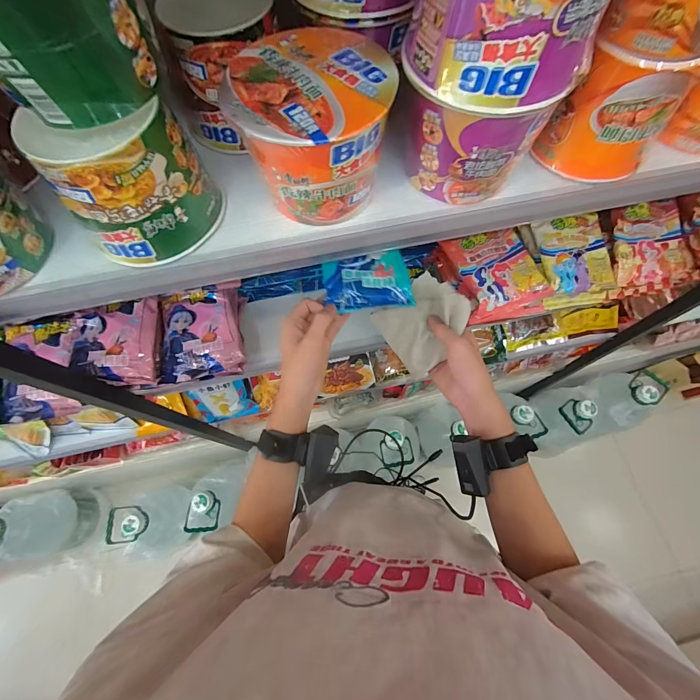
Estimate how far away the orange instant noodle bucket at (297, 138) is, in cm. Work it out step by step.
Opposite edges: (309, 27), (309, 224)
Real size ≈ 18.9 cm
Size in pixels = 224 - 27 = 197 px
Focal length ≈ 340 px
Distance = focal length * real size / size in pixels = 340 * 18.9 / 197 = 32.6 cm
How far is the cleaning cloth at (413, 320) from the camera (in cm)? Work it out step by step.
Opposite edges: (393, 352), (464, 295)
Real size ≈ 13.1 cm
Size in pixels = sqrt((464 - 393)^2 + (352 - 295)^2) = 91 px
Distance = focal length * real size / size in pixels = 340 * 13.1 / 91 = 48.9 cm
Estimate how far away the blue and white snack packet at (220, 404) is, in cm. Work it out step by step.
Opposite edges: (186, 410), (252, 395)
Real size ≈ 16.2 cm
Size in pixels = sqrt((252 - 186)^2 + (410 - 395)^2) = 68 px
Distance = focal length * real size / size in pixels = 340 * 16.2 / 68 = 81.0 cm
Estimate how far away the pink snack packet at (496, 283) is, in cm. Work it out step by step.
Opposite edges: (439, 243), (544, 311)
Real size ≈ 20.7 cm
Size in pixels = sqrt((544 - 439)^2 + (311 - 243)^2) = 125 px
Distance = focal length * real size / size in pixels = 340 * 20.7 / 125 = 56.3 cm
